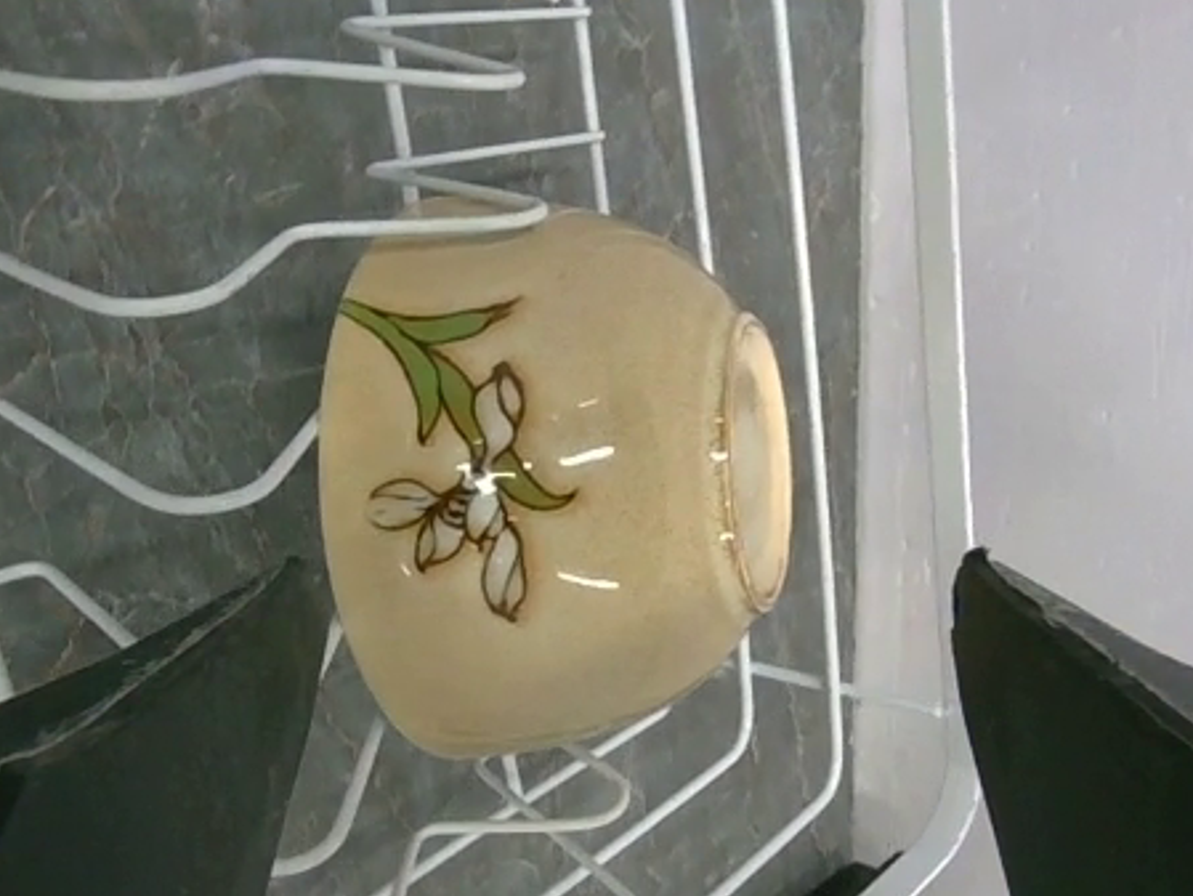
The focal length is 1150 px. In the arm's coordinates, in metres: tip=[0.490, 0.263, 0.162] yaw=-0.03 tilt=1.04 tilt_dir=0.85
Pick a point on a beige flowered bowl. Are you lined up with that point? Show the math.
Beige flowered bowl: at (561, 477)
Going straight down, the gripper lands at: (438, 533)
Error right in the picture ≈ 0.015 m
Error up in the picture ≈ 0.008 m
Picture right, in the arm's axes = (cos(yaw), sin(yaw)) = (cos(-0.03), sin(-0.03)) = (1.000, -0.030)
Picture up, in the arm's axes = (-sin(yaw), cos(yaw)) = (0.030, 1.000)
Move = error right · picture right + error up · picture up = 0.015 · (1.000, -0.030) + 0.008 · (0.030, 1.000) = (0.015, 0.008) m
Target = tip + move = (0.490, 0.263) + (0.015, 0.008) = (0.505, 0.271) m
Distance to move = √(0.015² + 0.008²) = 0.017 m
Lined up (within 0.02 m)? 0.017 < 0.02, so yes
